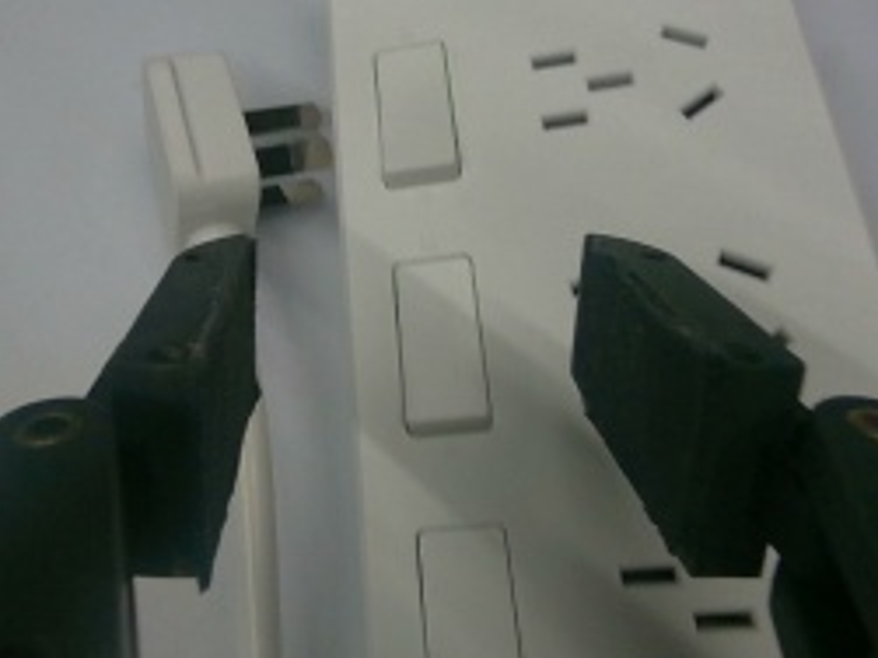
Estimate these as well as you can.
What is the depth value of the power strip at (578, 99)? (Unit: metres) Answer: Approximately 0.138 m.
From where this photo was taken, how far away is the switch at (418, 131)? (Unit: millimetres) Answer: Approximately 142 mm.
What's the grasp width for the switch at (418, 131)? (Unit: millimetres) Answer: Approximately 13 mm.
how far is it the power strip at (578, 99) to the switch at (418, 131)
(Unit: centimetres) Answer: Approximately 3.0 cm.
